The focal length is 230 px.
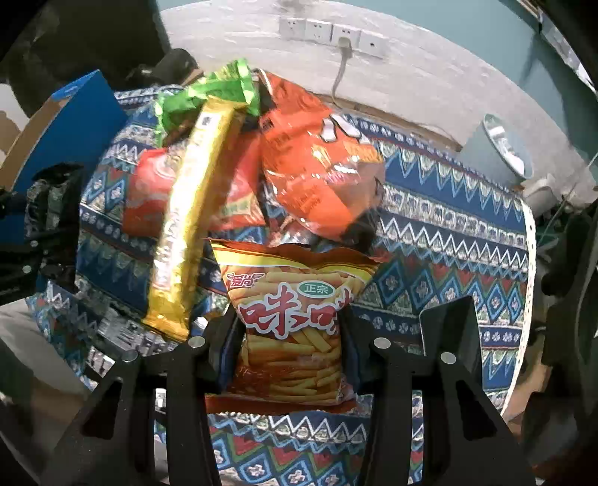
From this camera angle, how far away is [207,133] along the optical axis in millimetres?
170

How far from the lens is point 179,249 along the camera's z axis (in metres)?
0.166

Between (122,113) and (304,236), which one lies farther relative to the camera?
(122,113)

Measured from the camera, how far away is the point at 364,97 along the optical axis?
0.684 meters

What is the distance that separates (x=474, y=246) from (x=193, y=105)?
35.2 cm

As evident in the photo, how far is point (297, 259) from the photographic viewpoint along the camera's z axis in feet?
0.310

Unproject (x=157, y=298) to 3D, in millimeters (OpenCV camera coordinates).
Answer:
(-110, 47, 166)

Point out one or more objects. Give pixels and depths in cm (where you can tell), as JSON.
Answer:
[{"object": "blue zigzag-patterned cloth", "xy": [449, 232], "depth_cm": 21.4}, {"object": "black phone-like slab", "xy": [449, 329], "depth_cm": 17.9}, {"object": "grey bin", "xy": [501, 150]}]

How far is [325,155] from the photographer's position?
0.162 metres

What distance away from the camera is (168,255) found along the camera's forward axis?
0.543 feet

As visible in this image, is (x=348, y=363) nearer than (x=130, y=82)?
Yes

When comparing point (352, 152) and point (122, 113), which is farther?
point (122, 113)

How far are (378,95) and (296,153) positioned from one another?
0.733m

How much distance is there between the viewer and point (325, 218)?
14.2cm

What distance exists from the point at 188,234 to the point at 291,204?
8.3cm

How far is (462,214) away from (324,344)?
0.245m

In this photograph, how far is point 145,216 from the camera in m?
0.194

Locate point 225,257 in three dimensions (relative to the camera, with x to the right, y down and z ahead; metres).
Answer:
(-0.027, 0.006, 0.094)
